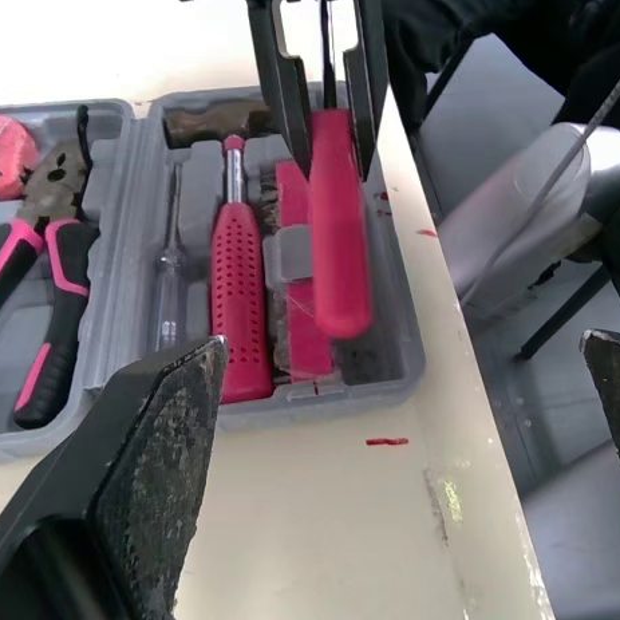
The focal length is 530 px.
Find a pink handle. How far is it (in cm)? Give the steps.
Location: (239, 272)
Opposite edges: (212, 305), (263, 301)
Span in pixels = √((263 - 212)² + (305 - 301)²) = 51 px
Physical span ≈ 2.0 cm
Distance from the camera = focal length · physical span / span in pixels = 530 · 2.0 / 51 = 20.8 cm
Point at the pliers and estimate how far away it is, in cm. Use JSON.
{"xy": [48, 221], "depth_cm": 24.0}
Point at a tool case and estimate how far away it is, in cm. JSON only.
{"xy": [380, 364], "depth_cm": 20.5}
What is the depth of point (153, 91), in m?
0.328
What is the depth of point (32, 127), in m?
0.277
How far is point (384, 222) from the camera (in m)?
0.231
